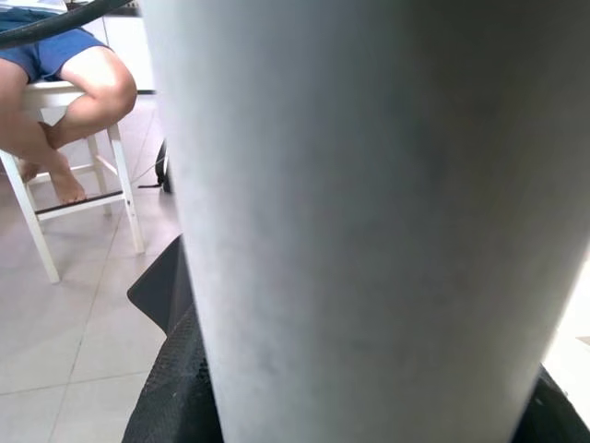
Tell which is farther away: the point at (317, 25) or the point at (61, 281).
the point at (61, 281)

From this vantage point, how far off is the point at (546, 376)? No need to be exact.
approx. 7 cm

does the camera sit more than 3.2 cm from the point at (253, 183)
yes

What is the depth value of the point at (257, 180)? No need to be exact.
approx. 5 cm

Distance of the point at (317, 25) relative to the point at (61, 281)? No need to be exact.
approx. 140 cm

